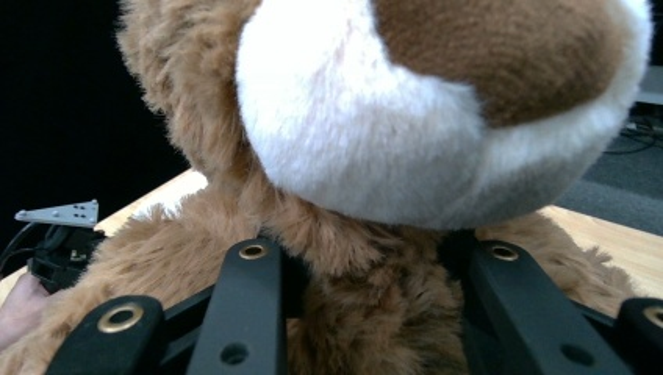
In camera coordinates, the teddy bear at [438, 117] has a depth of 5.7 centimeters.
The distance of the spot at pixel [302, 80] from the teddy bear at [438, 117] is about 2.5 centimeters.
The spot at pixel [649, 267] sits 38.0 centimeters from the camera.
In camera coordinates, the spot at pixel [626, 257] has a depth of 39.5 centimeters.
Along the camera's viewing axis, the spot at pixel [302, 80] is 6.3 centimeters out.
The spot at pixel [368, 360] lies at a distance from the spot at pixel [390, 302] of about 1.3 centimeters.
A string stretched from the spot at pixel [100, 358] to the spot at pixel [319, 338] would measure 4.3 centimeters.
